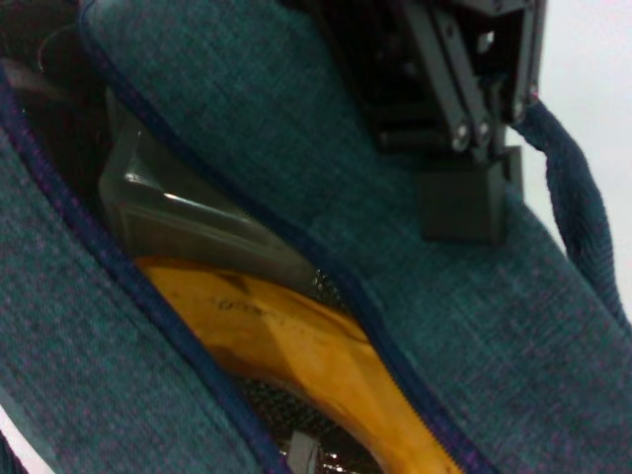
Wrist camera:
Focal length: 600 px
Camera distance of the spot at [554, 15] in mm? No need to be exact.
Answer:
426 mm.
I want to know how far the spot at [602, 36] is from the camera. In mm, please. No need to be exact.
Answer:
433 mm.
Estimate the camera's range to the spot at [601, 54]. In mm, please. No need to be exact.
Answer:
429 mm.
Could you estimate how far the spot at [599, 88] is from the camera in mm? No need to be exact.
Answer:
422 mm.
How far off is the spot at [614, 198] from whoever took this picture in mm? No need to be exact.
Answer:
401 mm.
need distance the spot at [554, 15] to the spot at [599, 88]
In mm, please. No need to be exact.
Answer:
61 mm.
